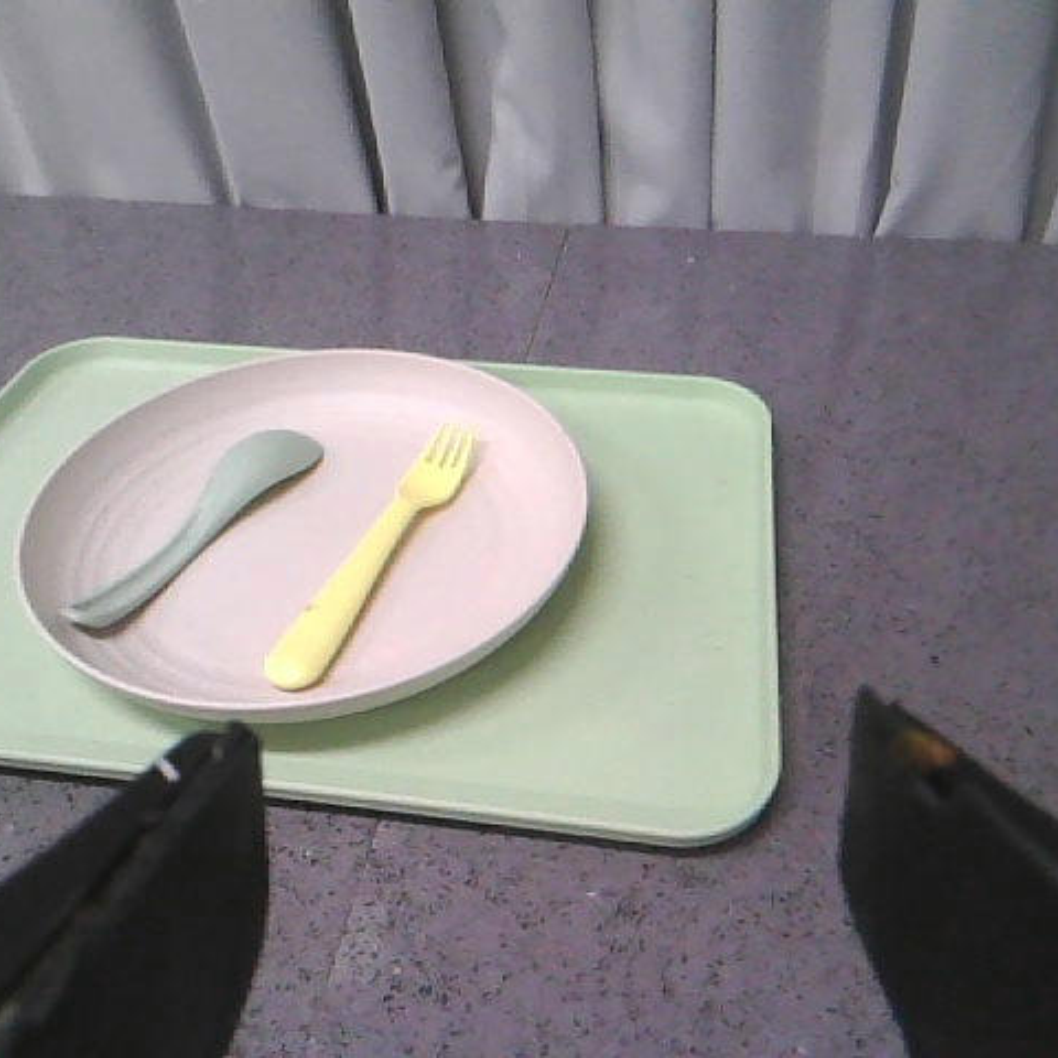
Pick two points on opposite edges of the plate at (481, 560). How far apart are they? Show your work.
Physical size: about 21.8 cm
Opposite edges: (27, 606), (583, 467)
Size in the image = sqrt((583 - 27)^2 + (606 - 467)^2) = 573 px
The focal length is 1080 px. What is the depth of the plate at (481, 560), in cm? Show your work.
Distance from the camera = focal length * physical size / size in the image = 1080 * 21.8 / 573 = 41.1 cm
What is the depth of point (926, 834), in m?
0.09
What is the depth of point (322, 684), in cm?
40.1
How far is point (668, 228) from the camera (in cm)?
70.7
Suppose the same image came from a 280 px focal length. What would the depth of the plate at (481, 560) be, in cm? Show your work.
Distance from the camera = focal length * physical size / size in the image = 280 * 21.8 / 573 = 10.7 cm
